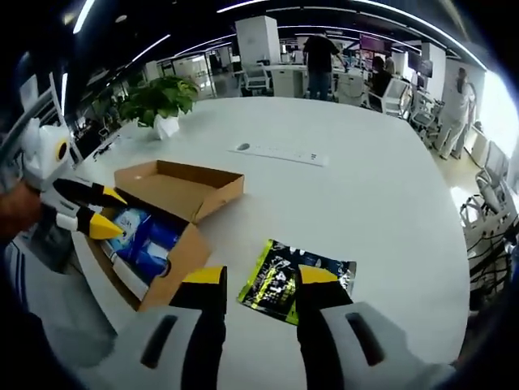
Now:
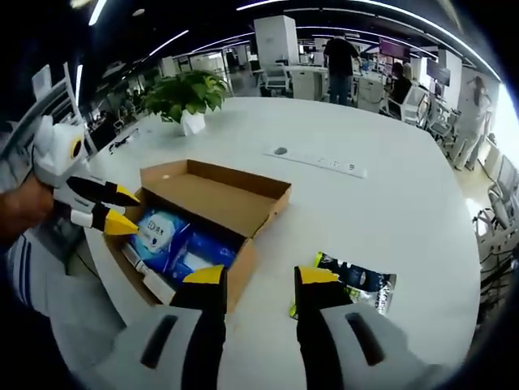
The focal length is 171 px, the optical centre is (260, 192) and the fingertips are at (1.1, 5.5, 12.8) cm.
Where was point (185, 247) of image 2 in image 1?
[149, 238]
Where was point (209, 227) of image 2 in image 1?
[165, 217]
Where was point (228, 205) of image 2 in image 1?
[184, 198]
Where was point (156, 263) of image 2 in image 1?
[123, 252]
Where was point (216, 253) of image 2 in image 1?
[170, 240]
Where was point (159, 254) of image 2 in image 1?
[128, 245]
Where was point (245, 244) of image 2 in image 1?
[186, 228]
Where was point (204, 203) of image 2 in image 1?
[167, 198]
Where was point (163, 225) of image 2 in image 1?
[132, 219]
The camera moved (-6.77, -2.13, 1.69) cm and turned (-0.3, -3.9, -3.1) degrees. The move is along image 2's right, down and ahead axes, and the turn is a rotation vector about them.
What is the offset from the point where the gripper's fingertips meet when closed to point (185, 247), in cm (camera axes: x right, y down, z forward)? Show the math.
Same point in image 1: (149, 238)
Lens distortion: too large to triangulate
Depth by eye ~ 25.1 cm
Right of the camera ~ -12.2 cm
Down from the camera ~ 9.1 cm
Offset = (right, down, depth) - fingertips = (-12.2, 9.1, 25.1) - (1.1, 5.5, 12.8) = (-13.3, 3.6, 12.3) cm
Between the fingers? no
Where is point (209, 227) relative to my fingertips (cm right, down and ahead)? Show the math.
Same point in image 1: (165, 217)
Lens distortion: too large to triangulate
Depth by eye ~ 25.2 cm
Right of the camera ~ -7.8 cm
Down from the camera ~ 5.5 cm
Offset = (right, down, depth) - fingertips = (-7.8, 5.5, 25.2) - (1.1, 5.5, 12.8) = (-8.9, 0.0, 12.4) cm
Between the fingers? no
